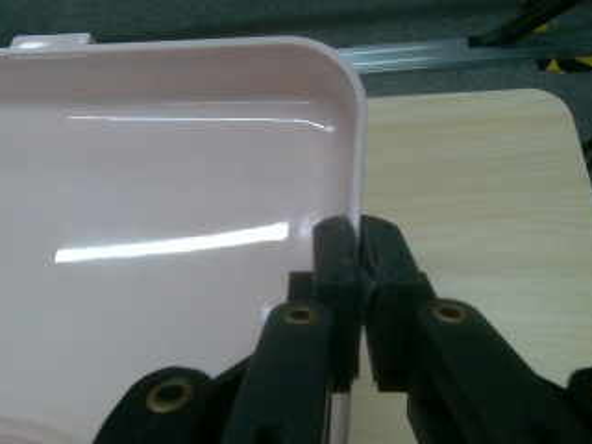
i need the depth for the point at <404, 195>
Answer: 0.257 m.
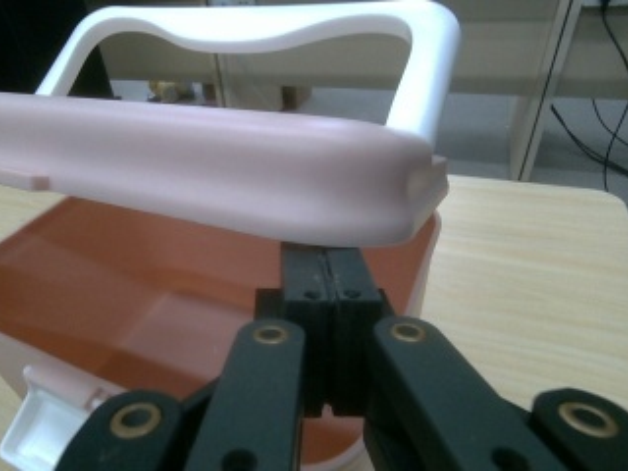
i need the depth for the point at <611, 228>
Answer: 0.403 m.
